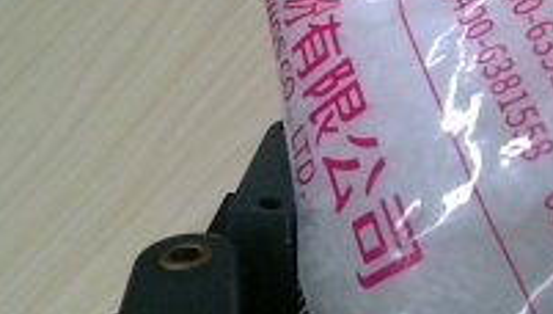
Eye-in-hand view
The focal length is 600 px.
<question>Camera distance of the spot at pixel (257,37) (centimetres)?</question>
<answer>approx. 24.8 cm</answer>
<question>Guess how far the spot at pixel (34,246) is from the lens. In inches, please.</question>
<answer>approx. 9.9 in</answer>
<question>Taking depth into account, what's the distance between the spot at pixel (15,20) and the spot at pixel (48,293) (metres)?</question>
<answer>approx. 0.165 m</answer>
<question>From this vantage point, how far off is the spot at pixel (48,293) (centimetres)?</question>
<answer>approx. 23.7 cm</answer>
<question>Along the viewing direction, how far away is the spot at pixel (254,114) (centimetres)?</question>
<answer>approx. 22.9 cm</answer>
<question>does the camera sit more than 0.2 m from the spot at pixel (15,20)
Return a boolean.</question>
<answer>true</answer>
